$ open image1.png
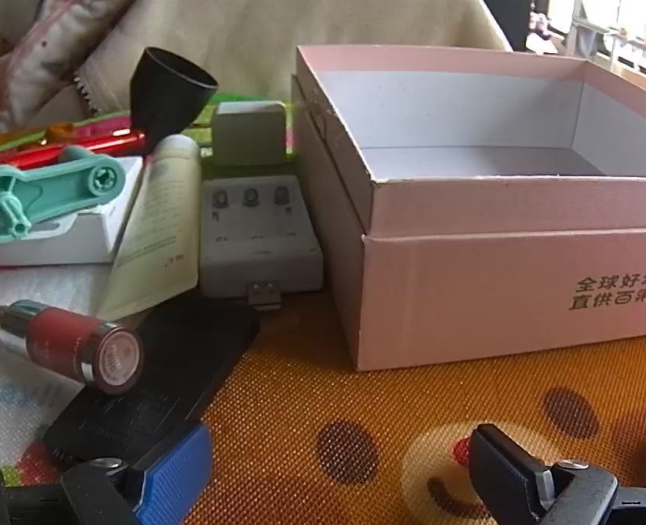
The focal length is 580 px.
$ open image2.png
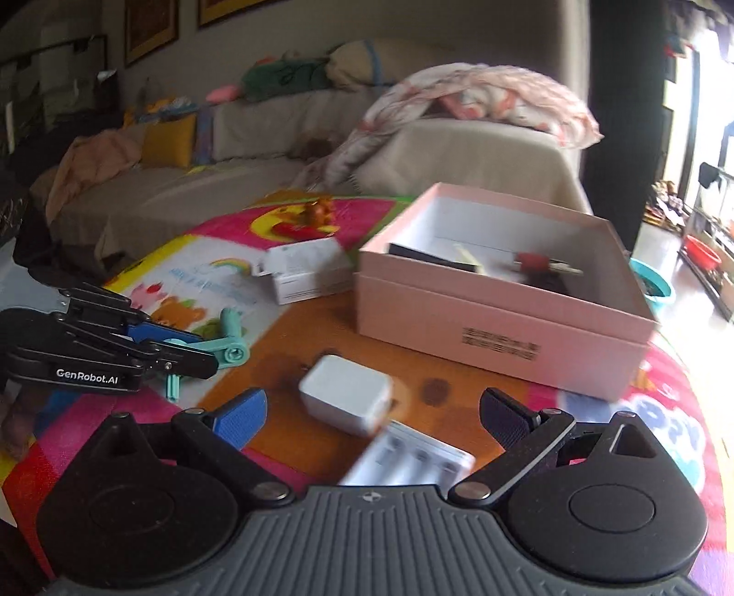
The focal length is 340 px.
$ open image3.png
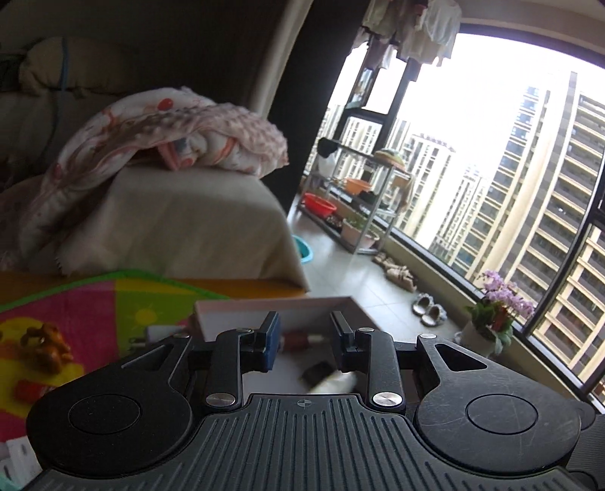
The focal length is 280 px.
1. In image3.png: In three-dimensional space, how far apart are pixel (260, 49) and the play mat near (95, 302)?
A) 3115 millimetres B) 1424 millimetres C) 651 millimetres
C)
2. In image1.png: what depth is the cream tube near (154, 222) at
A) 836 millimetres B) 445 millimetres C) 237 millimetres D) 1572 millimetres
C)
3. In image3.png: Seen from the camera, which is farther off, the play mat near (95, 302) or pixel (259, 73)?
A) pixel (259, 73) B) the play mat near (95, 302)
A)
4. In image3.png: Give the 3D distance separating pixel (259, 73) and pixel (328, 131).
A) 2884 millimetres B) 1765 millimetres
A)
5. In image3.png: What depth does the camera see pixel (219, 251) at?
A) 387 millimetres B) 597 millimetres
A)
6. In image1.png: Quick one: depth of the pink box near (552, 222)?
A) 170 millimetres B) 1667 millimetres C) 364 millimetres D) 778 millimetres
A)
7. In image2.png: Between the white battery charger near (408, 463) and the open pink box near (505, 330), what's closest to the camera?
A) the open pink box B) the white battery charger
B)
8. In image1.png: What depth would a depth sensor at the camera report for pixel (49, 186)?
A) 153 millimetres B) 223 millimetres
B)
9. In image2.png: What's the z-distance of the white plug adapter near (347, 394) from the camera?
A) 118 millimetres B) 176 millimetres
B)
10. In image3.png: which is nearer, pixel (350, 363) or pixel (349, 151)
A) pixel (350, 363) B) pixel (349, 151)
A)
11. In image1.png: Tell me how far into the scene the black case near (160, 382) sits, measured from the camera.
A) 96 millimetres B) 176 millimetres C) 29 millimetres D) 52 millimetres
B)
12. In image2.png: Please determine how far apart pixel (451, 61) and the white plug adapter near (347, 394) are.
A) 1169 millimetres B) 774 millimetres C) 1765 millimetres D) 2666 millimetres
A)
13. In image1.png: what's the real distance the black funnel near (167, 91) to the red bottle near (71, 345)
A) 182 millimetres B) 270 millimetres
A)
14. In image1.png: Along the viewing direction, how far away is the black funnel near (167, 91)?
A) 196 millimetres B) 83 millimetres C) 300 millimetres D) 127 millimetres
C)
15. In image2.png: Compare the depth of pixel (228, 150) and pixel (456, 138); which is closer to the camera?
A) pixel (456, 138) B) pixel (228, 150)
A)
